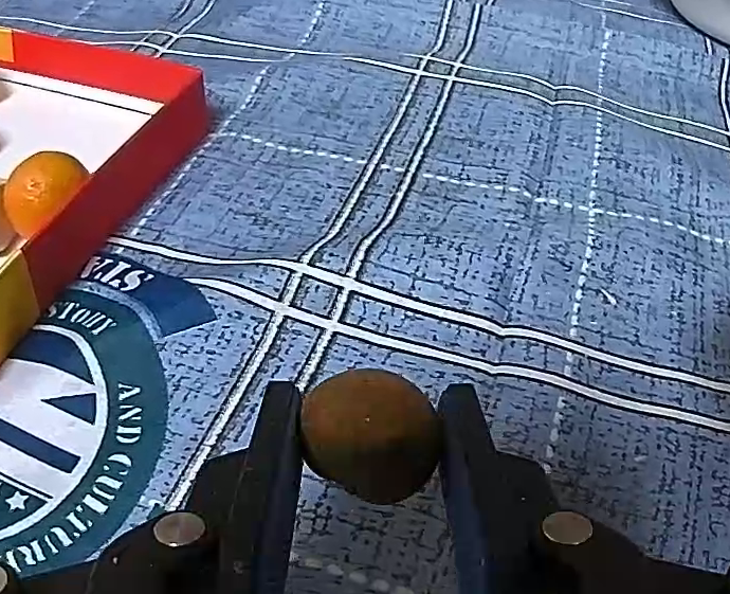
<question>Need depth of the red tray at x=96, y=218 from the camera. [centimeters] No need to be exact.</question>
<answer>Maybe 21 centimeters.</answer>
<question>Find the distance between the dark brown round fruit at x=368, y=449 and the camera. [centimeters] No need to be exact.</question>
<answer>The depth is 11 centimeters.</answer>
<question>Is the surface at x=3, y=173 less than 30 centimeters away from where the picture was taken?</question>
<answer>Yes</answer>
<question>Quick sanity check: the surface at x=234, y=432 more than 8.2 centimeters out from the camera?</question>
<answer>Yes</answer>
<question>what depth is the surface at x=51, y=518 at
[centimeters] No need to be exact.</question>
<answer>Roughly 15 centimeters from the viewpoint.</answer>
